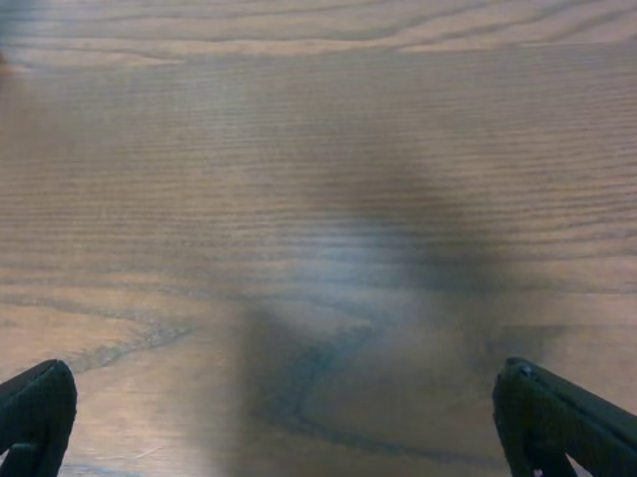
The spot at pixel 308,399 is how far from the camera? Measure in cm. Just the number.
17.6
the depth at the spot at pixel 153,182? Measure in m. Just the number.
0.230
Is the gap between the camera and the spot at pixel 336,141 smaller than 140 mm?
No.
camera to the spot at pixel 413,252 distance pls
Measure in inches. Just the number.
8.2
